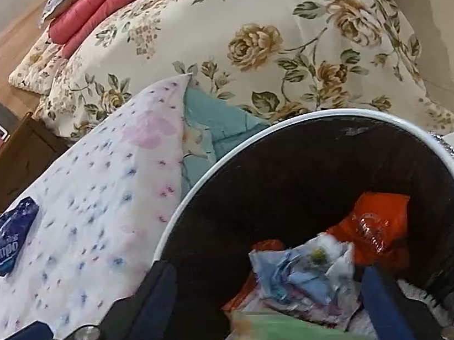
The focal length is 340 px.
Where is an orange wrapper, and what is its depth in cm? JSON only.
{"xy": [375, 224], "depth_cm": 23.3}
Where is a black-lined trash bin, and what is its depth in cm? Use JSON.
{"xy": [429, 195], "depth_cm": 18.9}
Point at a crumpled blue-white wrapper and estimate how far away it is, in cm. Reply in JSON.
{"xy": [304, 280], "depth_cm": 22.2}
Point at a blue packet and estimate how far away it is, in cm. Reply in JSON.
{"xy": [11, 235], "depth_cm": 31.9}
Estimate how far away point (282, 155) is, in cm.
25.0
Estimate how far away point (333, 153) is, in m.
0.239
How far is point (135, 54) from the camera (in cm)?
95.3
